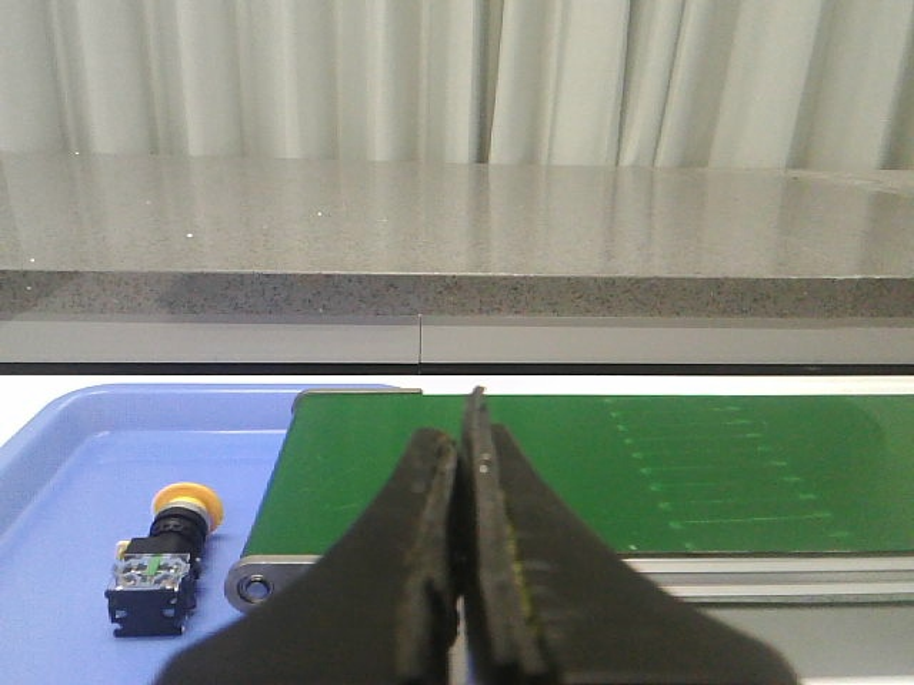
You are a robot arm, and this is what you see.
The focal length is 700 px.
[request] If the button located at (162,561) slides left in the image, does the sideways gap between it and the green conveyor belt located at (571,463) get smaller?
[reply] no
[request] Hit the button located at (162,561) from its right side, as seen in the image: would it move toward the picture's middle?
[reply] no
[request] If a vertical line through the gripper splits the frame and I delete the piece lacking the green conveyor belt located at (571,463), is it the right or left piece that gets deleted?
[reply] left
